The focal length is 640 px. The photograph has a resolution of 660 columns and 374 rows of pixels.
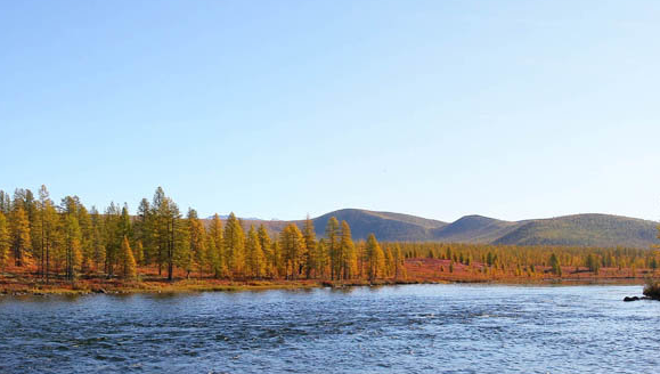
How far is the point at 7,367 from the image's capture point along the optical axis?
26.2 meters

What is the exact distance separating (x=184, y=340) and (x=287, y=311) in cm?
2490

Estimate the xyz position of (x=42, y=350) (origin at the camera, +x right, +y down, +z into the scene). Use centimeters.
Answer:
(-1468, 839, 3149)

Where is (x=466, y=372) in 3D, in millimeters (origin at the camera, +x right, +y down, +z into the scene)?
(5543, 7601, 25706)

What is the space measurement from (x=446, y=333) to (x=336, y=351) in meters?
11.3

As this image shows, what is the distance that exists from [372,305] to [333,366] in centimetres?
4519

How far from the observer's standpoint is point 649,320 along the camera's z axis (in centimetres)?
4636

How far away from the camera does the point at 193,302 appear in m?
75.2

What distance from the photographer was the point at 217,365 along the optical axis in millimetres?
27445

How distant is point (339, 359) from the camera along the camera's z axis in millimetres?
29555

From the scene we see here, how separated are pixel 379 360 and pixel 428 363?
2.29 metres

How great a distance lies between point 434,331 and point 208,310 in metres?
27.2

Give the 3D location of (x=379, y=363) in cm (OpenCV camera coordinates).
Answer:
(220, 805, 2854)

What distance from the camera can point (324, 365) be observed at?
27837 millimetres

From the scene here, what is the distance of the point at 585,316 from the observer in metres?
53.4

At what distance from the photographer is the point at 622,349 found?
105 feet

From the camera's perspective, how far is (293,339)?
125 feet
